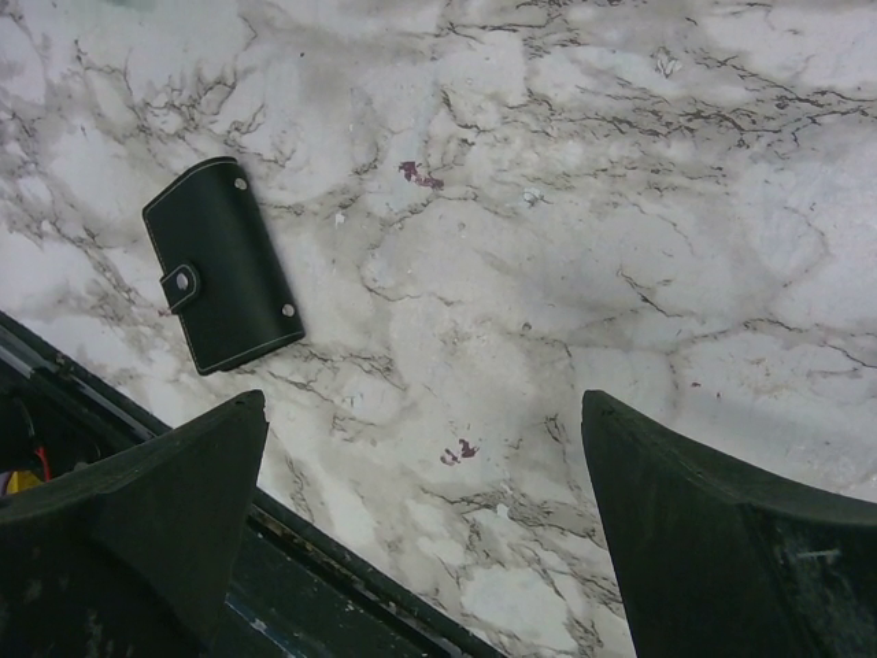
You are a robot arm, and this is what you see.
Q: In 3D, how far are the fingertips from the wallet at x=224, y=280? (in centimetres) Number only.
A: 18.5
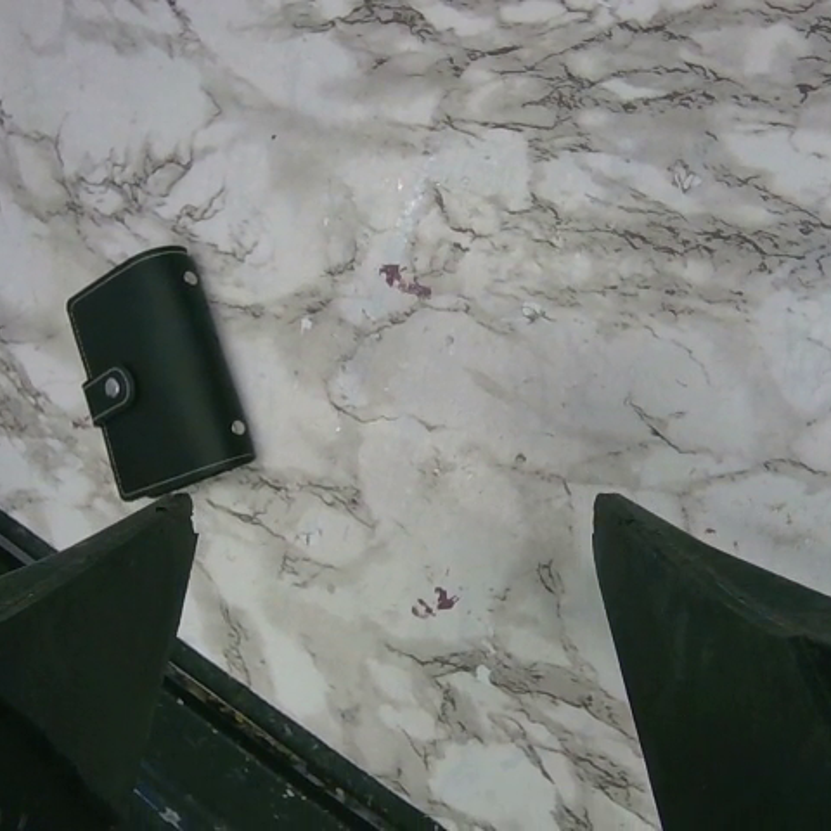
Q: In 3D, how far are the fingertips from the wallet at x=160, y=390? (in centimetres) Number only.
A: 19.8
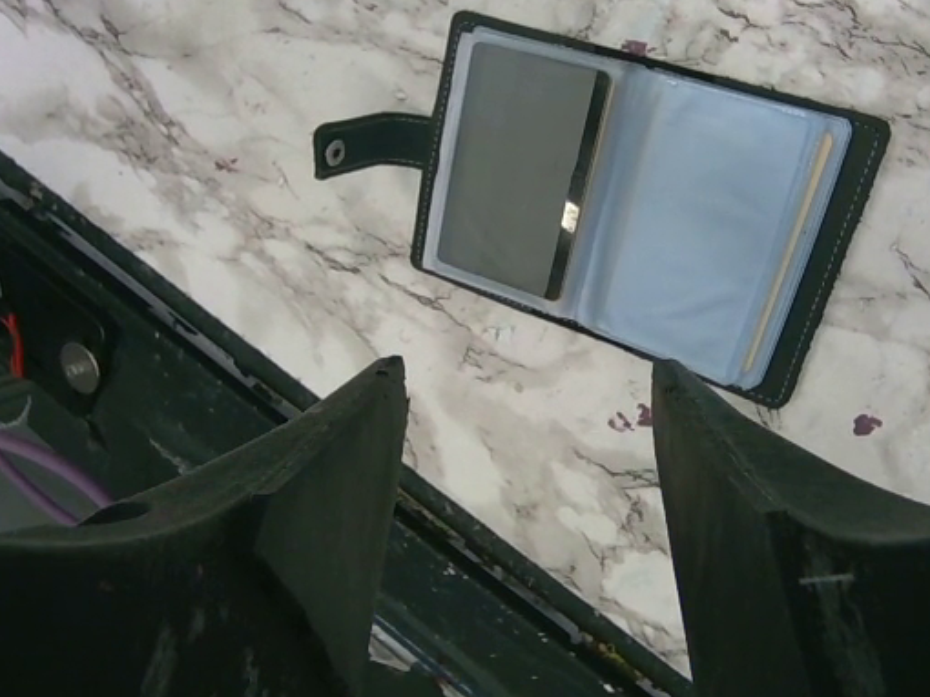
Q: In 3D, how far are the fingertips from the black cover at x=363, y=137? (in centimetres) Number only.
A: 15.2
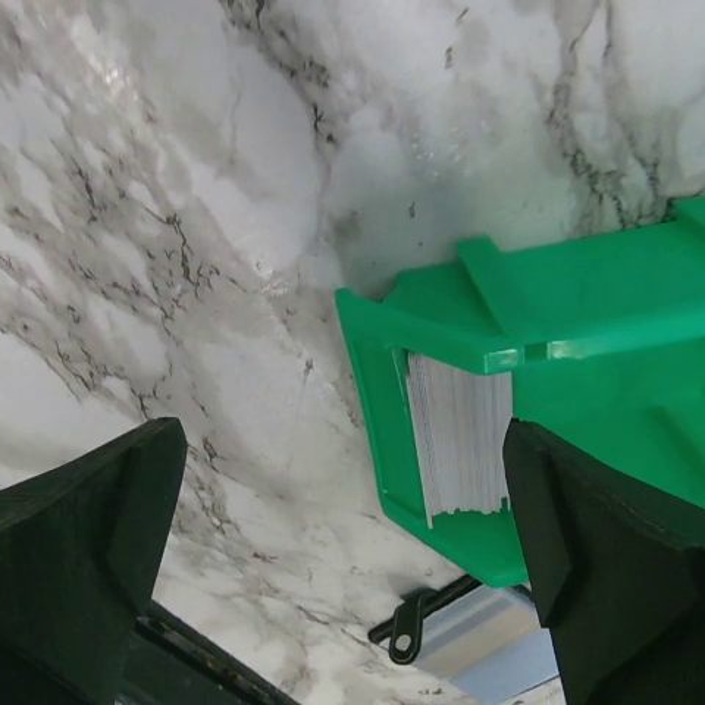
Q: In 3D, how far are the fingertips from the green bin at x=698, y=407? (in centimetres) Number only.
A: 21.9
